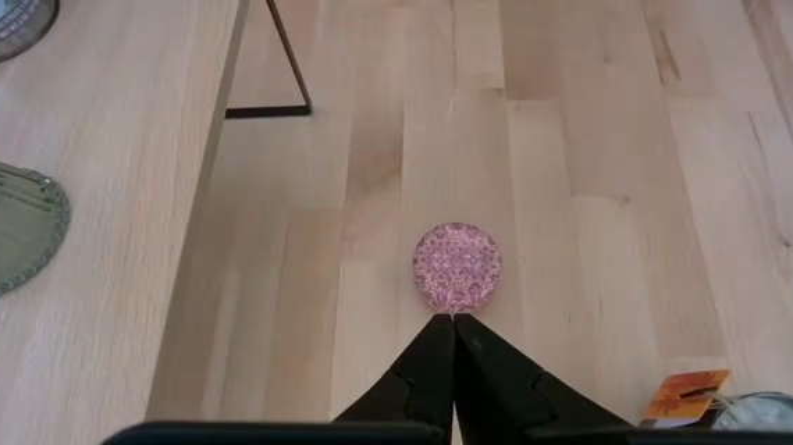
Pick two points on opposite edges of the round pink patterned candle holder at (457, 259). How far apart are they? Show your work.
Physical size ~ 6.0 cm
Opposite edges: (413, 268), (500, 268)
Size in the image = 500 - 413 = 87 px
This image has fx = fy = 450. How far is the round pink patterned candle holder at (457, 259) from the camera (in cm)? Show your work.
Depth = focal length * physical size / size in the image = 450 * 6.0 / 87 = 31.0 cm
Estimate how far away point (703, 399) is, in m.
0.236
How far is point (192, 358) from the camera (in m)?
0.339
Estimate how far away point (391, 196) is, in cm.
38.2
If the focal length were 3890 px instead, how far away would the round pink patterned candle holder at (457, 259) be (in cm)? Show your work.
Depth = focal length * physical size / size in the image = 3890 * 6.0 / 87 = 268.3 cm
